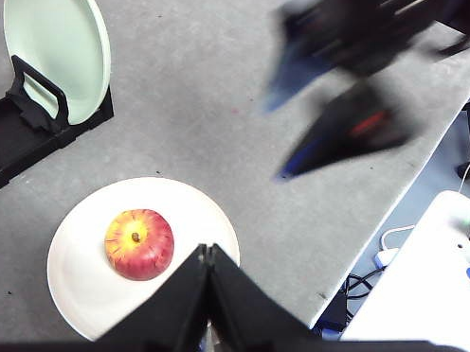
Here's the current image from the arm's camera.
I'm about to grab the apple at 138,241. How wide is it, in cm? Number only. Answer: 8
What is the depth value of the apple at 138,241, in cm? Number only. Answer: 46
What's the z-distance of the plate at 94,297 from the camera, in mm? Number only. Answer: 450
